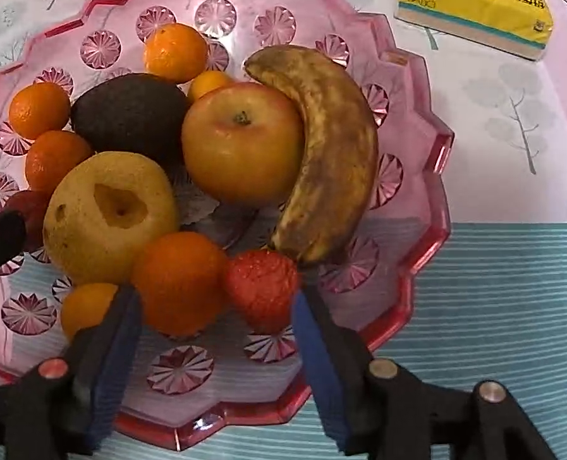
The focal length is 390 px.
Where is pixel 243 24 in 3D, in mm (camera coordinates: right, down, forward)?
(-23, -135, 228)

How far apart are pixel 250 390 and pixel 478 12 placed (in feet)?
0.986

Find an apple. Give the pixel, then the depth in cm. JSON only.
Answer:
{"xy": [244, 151], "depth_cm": 17.2}

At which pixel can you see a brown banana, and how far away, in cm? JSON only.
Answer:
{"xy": [332, 151], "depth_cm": 16.2}

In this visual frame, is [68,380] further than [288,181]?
No

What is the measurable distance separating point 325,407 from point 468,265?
156 millimetres

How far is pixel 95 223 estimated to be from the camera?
15.4cm

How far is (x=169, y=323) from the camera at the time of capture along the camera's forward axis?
0.153 meters

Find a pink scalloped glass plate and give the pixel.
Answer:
(416, 62)

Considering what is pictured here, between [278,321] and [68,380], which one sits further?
[278,321]

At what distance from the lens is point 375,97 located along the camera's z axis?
0.191m

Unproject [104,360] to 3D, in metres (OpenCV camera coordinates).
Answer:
(-0.039, 0.031, 0.077)

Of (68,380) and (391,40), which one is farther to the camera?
(391,40)

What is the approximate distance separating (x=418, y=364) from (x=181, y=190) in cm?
16.8

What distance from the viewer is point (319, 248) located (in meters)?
0.161

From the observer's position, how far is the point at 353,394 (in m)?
0.078

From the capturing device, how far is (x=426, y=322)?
0.197m

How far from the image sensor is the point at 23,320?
151mm

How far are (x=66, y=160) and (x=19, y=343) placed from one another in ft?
0.334

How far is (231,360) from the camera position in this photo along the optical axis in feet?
0.490

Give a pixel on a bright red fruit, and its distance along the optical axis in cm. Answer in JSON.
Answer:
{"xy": [261, 287], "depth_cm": 14.3}
